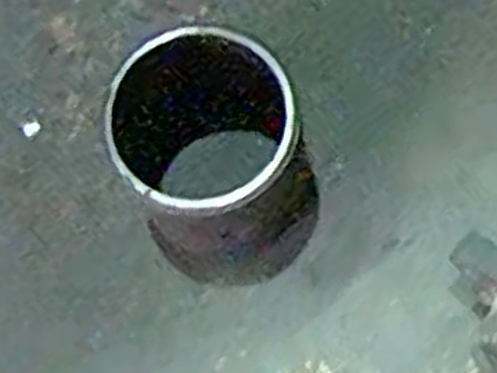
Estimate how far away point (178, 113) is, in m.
0.53
